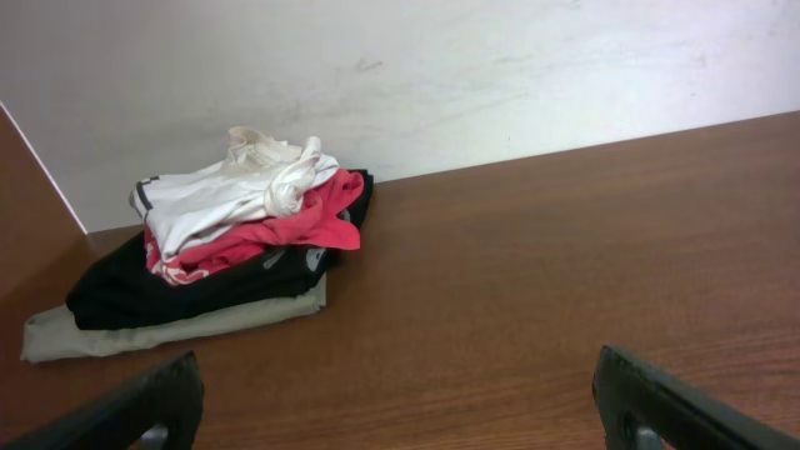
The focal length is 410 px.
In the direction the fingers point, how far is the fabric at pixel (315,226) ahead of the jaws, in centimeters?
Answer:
29.3 centimeters
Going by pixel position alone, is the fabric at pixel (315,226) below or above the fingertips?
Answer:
Above
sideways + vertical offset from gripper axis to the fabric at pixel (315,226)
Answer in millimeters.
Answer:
Left: 86 millimeters; down: 107 millimeters
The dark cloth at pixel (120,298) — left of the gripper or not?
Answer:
Yes
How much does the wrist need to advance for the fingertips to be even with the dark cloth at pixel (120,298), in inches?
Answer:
9.4 inches
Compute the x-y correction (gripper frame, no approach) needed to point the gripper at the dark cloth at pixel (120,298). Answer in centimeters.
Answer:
Left: 26.5 centimeters; down: 15.6 centimeters
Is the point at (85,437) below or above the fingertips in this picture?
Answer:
Below
